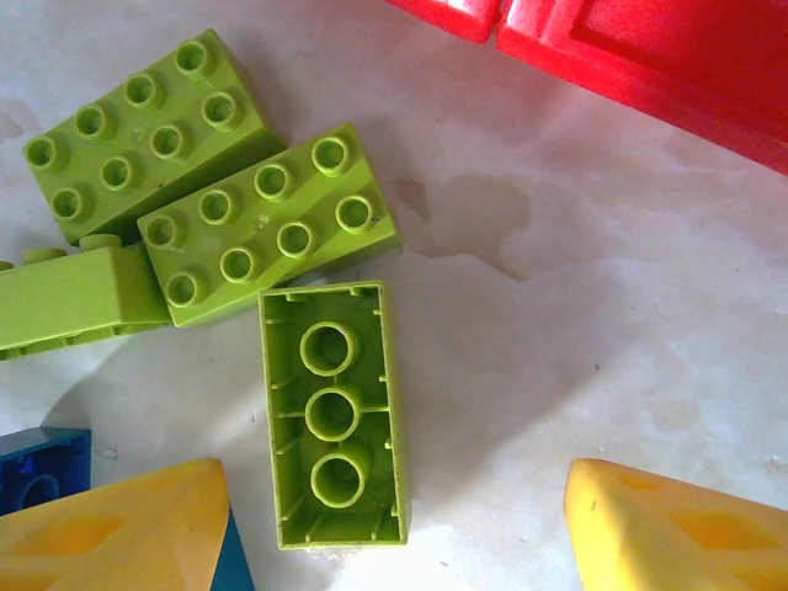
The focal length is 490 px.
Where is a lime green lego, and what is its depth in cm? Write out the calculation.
Pixel: (181, 126)
Edge pixels: (50, 208), (245, 88)
Span in pixels = sqrt((245 - 50)^2 + (208 - 88)^2) = 229 px
Physical span: about 6.1 cm
Depth = focal length * physical span / span in pixels = 490 * 6.1 / 229 = 13.1 cm
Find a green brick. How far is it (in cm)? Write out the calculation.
Pixel: (304, 209)
Edge pixels: (157, 274), (377, 182)
Span in pixels = sqrt((377 - 157)^2 + (274 - 182)^2) = 238 px
Physical span: about 6.2 cm
Depth = focal length * physical span / span in pixels = 490 * 6.2 / 238 = 12.8 cm
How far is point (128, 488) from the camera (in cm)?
7.7
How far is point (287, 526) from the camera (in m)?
0.119
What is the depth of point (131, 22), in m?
0.151
